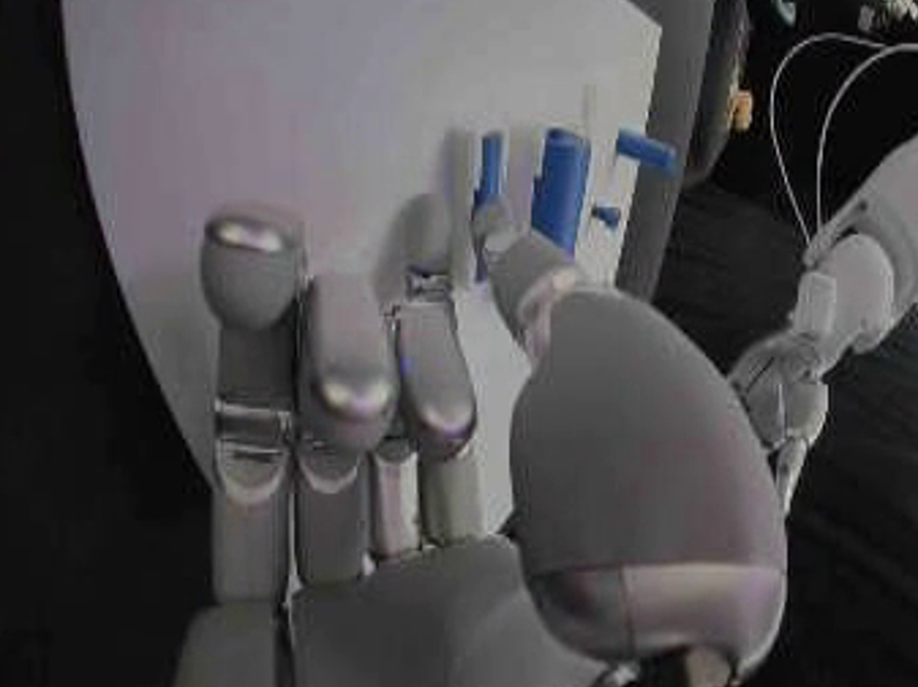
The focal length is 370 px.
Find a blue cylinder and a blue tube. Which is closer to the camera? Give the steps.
Blue cylinder: at (557, 194), depth ≈ 15.6 cm
Blue tube: at (644, 151), depth ≈ 22.6 cm
Comparison: 15.6 < 22.6
Closer to the camera: blue cylinder
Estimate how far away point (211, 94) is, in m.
0.070
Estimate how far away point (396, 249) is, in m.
0.136
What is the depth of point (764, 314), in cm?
127.0
